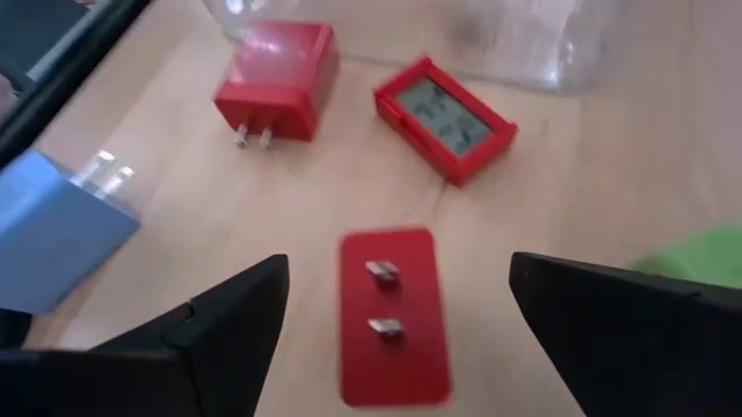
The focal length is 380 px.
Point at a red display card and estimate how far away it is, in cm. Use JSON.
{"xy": [446, 118], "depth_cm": 17.5}
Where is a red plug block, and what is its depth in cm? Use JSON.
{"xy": [392, 313], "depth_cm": 9.7}
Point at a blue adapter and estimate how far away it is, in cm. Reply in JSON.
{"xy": [58, 226], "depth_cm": 14.8}
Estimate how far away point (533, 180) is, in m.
0.169
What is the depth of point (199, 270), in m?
0.169
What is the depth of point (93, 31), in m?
0.250
